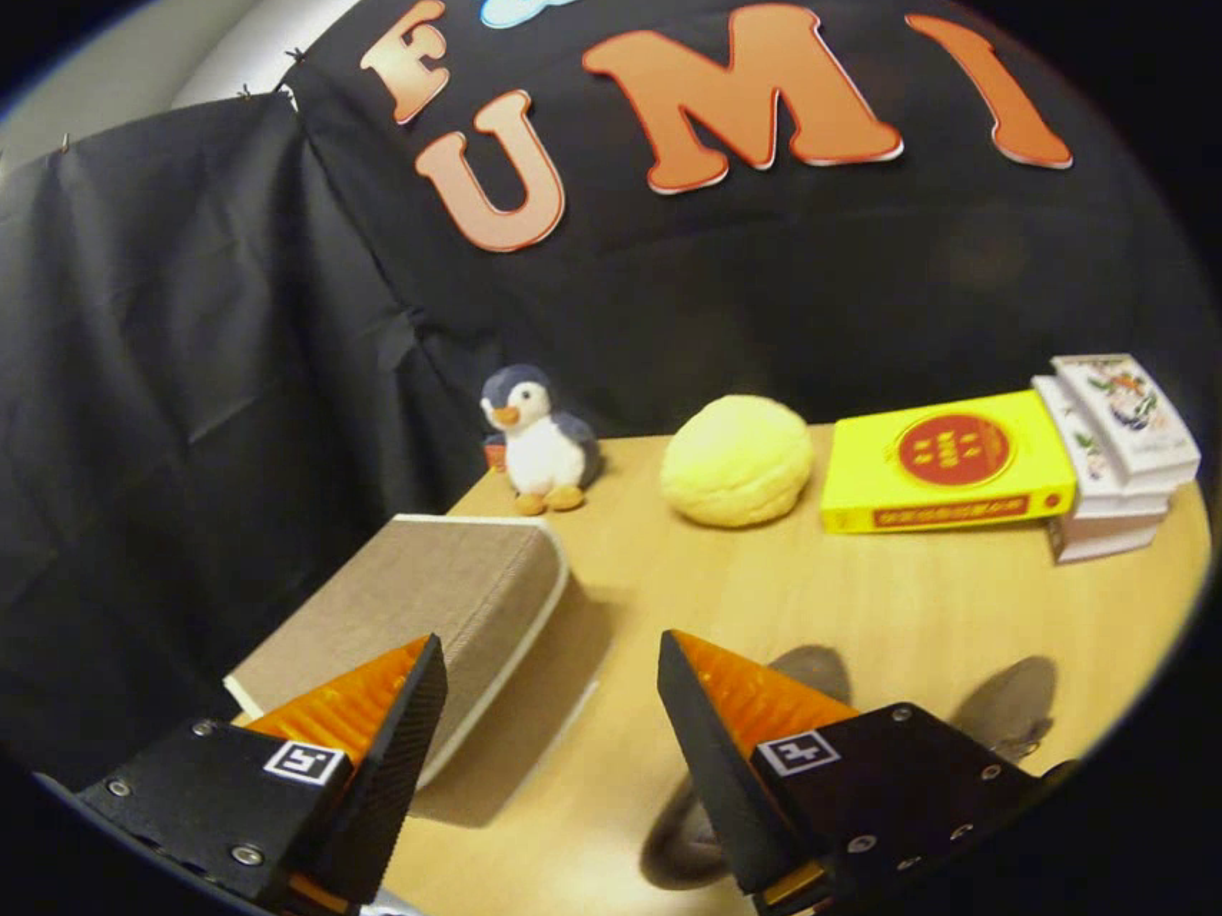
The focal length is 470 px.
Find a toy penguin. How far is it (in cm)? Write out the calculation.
Location: (538, 440)
Endpoints: (503, 450), (586, 423)
Apparent size = √((586 - 503)² + (450 - 423)²) = 87 px
Real size ≈ 12.6 cm
Depth = focal length × real size / apparent size = 470 × 12.6 / 87 = 68.1 cm
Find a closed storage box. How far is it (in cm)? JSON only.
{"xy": [445, 603], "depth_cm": 30.6}
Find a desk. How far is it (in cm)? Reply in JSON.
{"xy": [882, 617], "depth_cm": 30.7}
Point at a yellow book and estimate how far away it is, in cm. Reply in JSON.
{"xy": [946, 461], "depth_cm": 35.5}
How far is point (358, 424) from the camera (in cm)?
102.0
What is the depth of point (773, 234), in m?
0.532
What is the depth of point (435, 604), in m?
0.307
